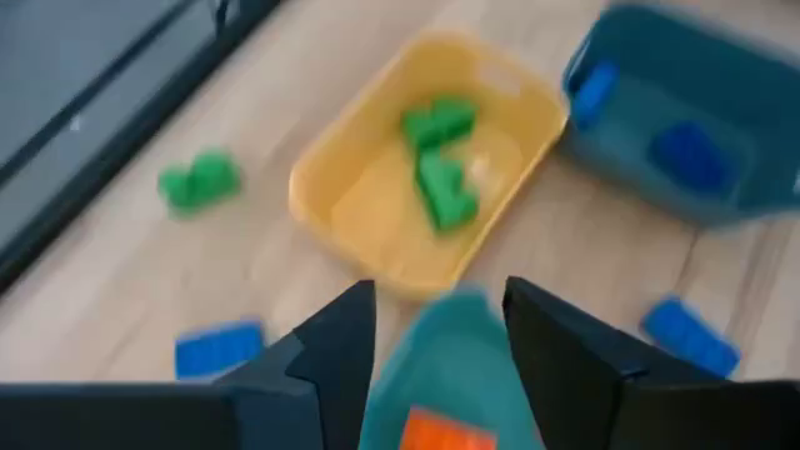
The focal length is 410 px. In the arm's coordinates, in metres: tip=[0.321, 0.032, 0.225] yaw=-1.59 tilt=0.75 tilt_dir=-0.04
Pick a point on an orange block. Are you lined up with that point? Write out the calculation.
Orange block: pixel (431, 430)
Where the gripper would land if lowered vertically: (410, 365)
Gap right in the image: about 0.015 m
Gap up in the image: about -0.047 m
Image right, in the arm's axes = (cos(yaw), sin(yaw)) = (cos(-1.59), sin(-1.59)) = (-0.019, -1.000)
Image up, in the arm's axes = (-sin(yaw), cos(yaw)) = (1.000, -0.019)
Move = gap right * image right + gap up * image up = 0.015 * (-0.019, -1.000) + (-0.047) * (1.000, -0.019) = (-0.047, -0.014) m
Goal = tip + move = (0.321, 0.032) + (-0.047, -0.014) = (0.274, 0.018) m
Length of the move = sqrt((-0.047)^2 + (-0.014)^2) = 0.049 m
Lined up (within 0.02 m)? 0.049 >= 0.02, so no
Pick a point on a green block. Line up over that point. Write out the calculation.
Green block: pixel (193, 188)
Where the gripper would land if lowered vertically: (410, 365)
Gap right in the image: about -0.193 m
Gap up in the image: about 0.146 m
Image right, in the arm's axes = (cos(yaw), sin(yaw)) = (cos(-1.59), sin(-1.59)) = (-0.019, -1.000)
Image up, in the arm's axes = (-sin(yaw), cos(yaw)) = (1.000, -0.019)
Move = gap right * image right + gap up * image up = -0.193 * (-0.019, -1.000) + 0.146 * (1.000, -0.019) = (0.150, 0.190) m
Goal = tip + move = (0.321, 0.032) + (0.150, 0.190) = (0.471, 0.222) m
Length of the move = sqrt(0.150^2 + 0.190^2) = 0.242 m
Lined up before the move (within 0.02 m)? 0.242 >= 0.02, so no
